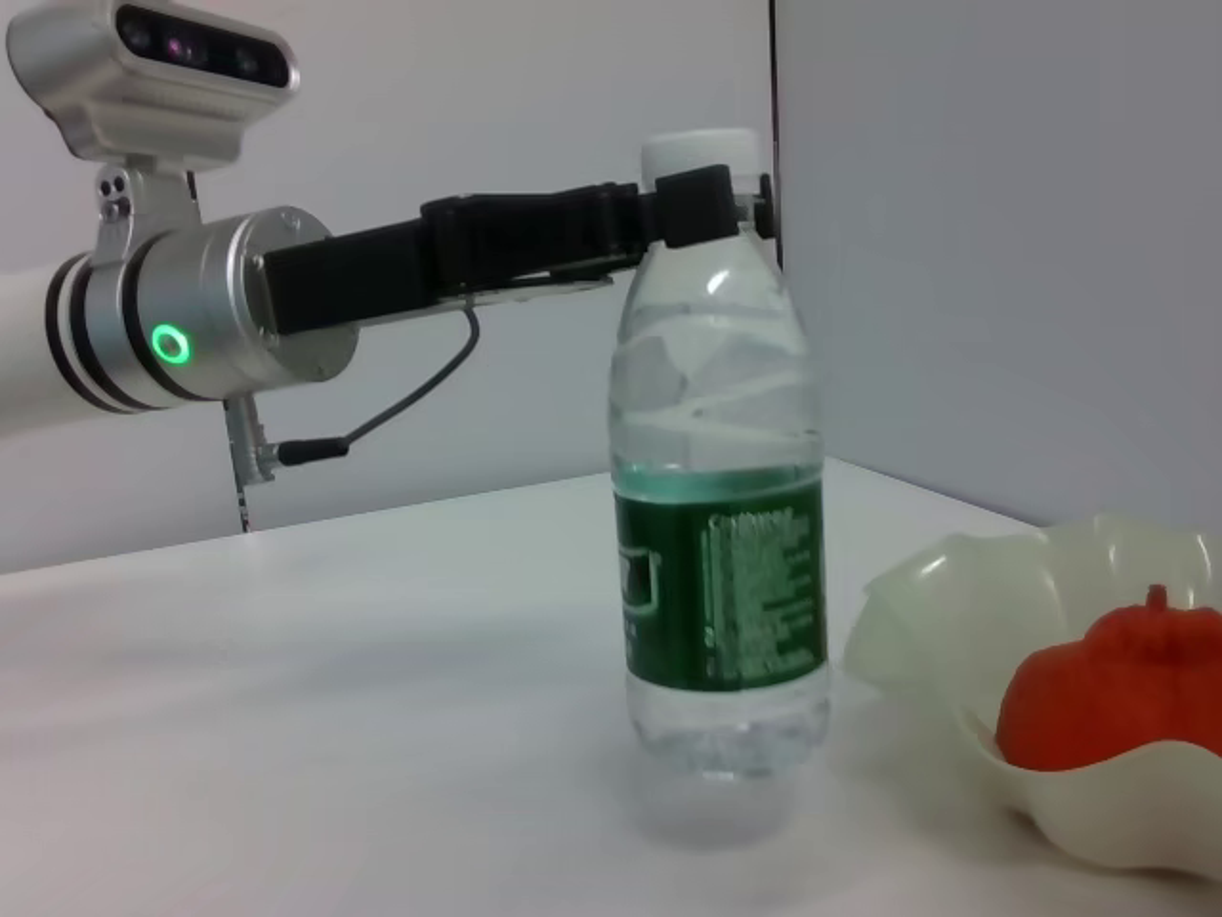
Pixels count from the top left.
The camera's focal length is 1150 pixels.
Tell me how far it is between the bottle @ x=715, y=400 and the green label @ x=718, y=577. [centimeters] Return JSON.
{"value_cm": 4.7}

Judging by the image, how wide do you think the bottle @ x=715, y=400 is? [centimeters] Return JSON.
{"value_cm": 5.6}

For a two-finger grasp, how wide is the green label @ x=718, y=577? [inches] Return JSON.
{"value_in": 2.1}

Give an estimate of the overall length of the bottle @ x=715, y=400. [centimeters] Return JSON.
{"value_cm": 17.2}

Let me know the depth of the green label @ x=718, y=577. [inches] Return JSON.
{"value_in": 11.9}

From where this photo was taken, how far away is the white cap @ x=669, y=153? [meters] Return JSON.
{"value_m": 0.303}

